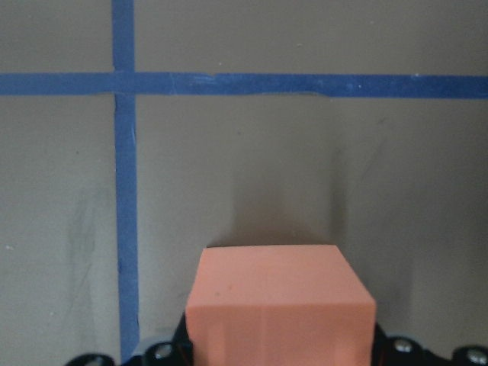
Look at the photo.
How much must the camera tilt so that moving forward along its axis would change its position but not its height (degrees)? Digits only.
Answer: 82
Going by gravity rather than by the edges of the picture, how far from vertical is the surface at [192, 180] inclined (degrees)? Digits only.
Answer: 90
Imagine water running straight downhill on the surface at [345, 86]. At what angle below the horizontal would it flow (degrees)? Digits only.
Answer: 0
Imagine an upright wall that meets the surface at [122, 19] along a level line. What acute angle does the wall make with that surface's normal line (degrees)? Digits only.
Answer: 0
